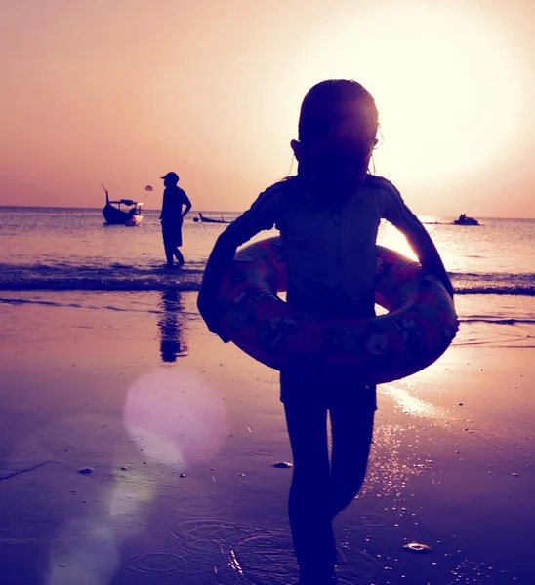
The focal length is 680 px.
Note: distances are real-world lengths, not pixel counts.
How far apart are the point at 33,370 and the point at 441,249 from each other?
38549 mm

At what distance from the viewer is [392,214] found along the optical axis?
2.41m

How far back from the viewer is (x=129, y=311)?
370 inches

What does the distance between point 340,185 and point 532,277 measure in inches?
772

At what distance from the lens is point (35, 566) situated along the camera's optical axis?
259cm

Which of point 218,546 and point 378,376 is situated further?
point 218,546

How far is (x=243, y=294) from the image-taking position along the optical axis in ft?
8.08

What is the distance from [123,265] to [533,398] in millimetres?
15799

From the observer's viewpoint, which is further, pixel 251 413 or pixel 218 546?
pixel 251 413

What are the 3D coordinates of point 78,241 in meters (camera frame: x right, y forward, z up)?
(-9.39, 33.62, 2.55)

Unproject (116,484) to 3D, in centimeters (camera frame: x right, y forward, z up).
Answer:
(-75, 335, -95)

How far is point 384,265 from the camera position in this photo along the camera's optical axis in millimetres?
2879

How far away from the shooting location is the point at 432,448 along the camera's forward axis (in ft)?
13.2

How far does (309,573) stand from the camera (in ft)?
7.95

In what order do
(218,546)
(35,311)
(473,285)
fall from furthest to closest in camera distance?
(473,285)
(35,311)
(218,546)

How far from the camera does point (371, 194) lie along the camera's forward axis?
2.32 metres

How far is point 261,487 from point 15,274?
1399 centimetres

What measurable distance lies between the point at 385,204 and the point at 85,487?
2042 mm

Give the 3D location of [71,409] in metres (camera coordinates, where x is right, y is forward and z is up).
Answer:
(-1.31, 4.54, -0.78)

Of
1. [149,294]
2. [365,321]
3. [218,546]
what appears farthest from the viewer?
[149,294]

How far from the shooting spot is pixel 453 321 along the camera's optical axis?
2541 millimetres

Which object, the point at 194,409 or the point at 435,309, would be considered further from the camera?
the point at 194,409

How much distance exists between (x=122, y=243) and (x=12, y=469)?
30448mm
